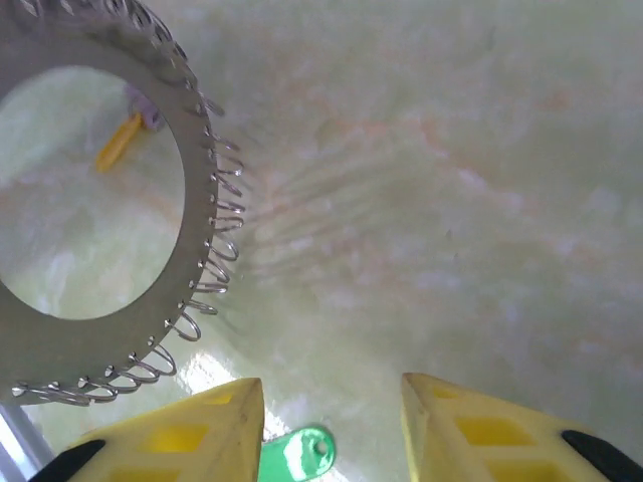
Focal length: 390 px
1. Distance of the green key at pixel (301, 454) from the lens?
0.184 m
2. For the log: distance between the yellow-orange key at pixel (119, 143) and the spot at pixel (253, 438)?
0.245 m
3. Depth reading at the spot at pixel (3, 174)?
0.294 m
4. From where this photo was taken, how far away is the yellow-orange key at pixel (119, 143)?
0.266 m
